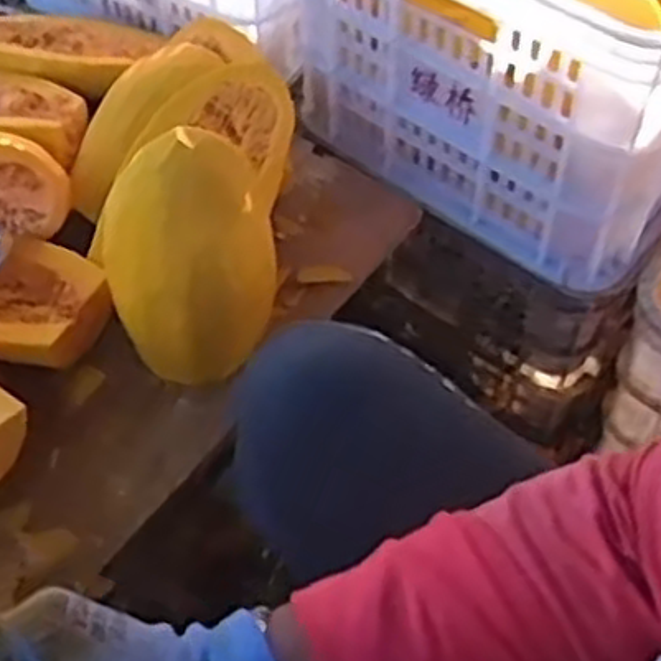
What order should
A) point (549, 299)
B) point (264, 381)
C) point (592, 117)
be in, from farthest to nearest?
point (549, 299) → point (592, 117) → point (264, 381)

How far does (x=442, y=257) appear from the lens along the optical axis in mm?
1027

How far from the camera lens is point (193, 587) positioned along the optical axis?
3.318ft

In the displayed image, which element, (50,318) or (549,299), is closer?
(50,318)

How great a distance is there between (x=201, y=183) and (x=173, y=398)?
0.210 meters

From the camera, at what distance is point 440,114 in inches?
34.72

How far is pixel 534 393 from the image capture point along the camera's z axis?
109.3 cm

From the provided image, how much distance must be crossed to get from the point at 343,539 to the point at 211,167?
0.256 meters

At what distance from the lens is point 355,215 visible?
95.6 centimetres

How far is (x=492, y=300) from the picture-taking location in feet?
3.366

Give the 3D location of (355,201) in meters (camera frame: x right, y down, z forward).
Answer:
(0.022, -0.120, 0.966)

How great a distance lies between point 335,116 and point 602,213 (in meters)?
0.280

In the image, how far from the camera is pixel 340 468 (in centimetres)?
66.6

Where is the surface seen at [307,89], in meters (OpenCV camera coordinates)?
(-0.022, -0.241, 1.029)

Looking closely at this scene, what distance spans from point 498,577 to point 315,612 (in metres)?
0.073

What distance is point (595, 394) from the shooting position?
1.115 metres

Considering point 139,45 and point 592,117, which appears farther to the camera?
point 139,45

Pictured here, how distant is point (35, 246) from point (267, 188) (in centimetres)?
20.9

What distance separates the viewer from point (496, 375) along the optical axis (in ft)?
3.666

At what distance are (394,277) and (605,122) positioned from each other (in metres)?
0.383

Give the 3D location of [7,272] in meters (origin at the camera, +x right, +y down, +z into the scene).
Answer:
(-0.270, -0.047, 0.855)

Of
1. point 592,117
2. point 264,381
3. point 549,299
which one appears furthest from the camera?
point 549,299
